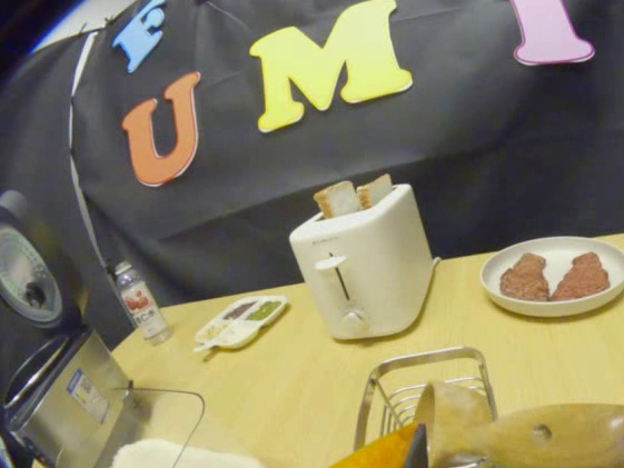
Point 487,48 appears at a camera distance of 57.2 centimeters.
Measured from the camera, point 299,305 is 62.1 centimeters away.
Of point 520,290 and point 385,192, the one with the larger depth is point 385,192.
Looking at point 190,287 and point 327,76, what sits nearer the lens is point 327,76.
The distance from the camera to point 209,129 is 87.1 centimeters.
